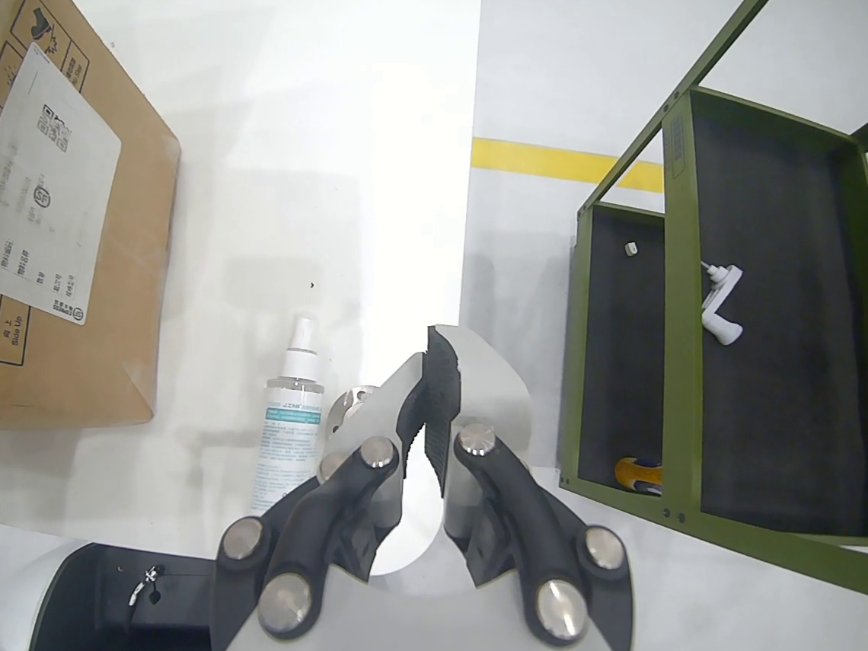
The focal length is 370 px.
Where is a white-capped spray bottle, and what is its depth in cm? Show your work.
Pixel: (295, 395)
Endpoints: (264, 413), (321, 421)
Size in the image = sqrt((321 - 264)^2 + (421 - 413)^2) = 58 px
True size ≈ 3.5 cm
Distance from the camera = focal length * true size / size in the image = 370 * 3.5 / 58 = 22.3 cm
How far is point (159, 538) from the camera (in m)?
0.25
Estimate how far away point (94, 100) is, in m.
0.20
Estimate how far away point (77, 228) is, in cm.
19.4
